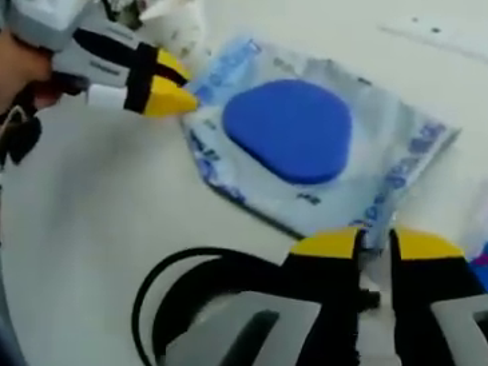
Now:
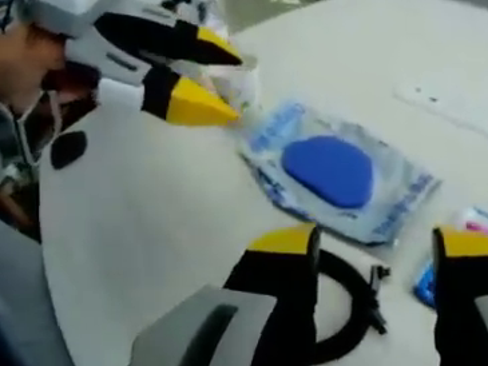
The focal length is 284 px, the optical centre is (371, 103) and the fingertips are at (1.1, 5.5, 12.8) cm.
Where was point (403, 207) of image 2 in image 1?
[398, 179]
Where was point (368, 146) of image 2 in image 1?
[343, 87]
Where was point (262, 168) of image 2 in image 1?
[196, 131]
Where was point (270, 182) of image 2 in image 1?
[202, 149]
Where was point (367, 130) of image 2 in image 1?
[341, 65]
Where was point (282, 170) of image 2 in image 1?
[223, 132]
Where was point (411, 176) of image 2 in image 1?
[411, 128]
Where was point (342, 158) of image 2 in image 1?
[307, 108]
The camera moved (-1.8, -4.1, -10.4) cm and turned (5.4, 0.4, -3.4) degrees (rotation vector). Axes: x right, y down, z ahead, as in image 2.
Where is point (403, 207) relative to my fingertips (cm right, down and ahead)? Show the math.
Match in image 1: (398, 179)
Lens distortion: small
With the camera's turn undone = (398, 179) rotated by (-5.4, -0.4, 3.4) degrees = (391, 210)
Parallax in x = 391 − 403 = -12 px
Pixels from centre = 391 − 371 = 20 px
Depth = (focal length × move right − pixels from centre × move ahead) / parallax = (284 × (-1.8) − 20 × (-10.4)) / (-12) = (-511.2 − (-208)) / (-12) = -303.2 / (-12) = 25.3 cm
Right of the camera ≈ 3.0 cm
Down from the camera ≈ 9.8 cm
From the fingertips = (right, down, depth) − fingertips = (3.0, 9.8, 25.3) − (1.1, 5.5, 12.8) = (1.9, 4.3, 12.5) cm
Would closing now pinch that exact spot? no
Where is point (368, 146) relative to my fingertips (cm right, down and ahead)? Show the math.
Match in image 1: (343, 87)
Lens distortion: small
With the camera's turn undone = (343, 87) rotated by (-5.4, -0.4, 3.4) degrees = (341, 112)
Parallax in y = 112 − 146 = -34 px
Pixels from centre = 112 − 103 = 9 px
Depth = (focal length × move down − pixels from centre × move ahead) / parallax = (284 × (-4.1) − 9 × (-10.4)) / (-34) = (-1164.4 − (-93.6)) / (-34) = -1070.8 / (-34) = 31.5 cm
Right of the camera = (x − centre x) × depth / focal length = (368 − 371) × 31.5 / 284 = -0.3 cm
Down from the camera = (y − centre y) × depth / focal length = (146 − 103) × 31.5 / 284 = 4.8 cm
From the fingertips = (right, down, depth) − fingertips = (-0.3, 4.8, 31.5) − (1.1, 5.5, 12.8) = (-1.4, -0.7, 18.7) cm
Would closing now pinch that exact spot? no
